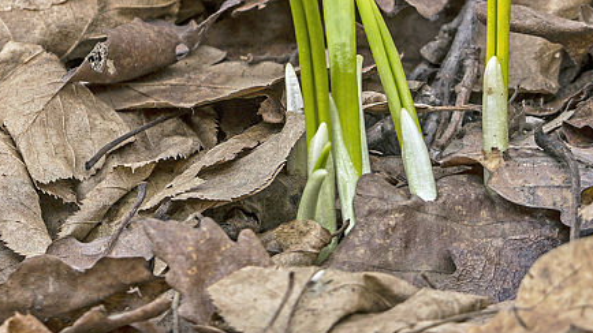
- Actual length of the small white object near 417,160, please. [centimetres]
= 2.1
- From the camera, how far is the decaying leaf near 446,235? [centimetres]
= 27.1
- For my lab report, what is the width of the small white object near 417,160? [centimetres]
= 0.6
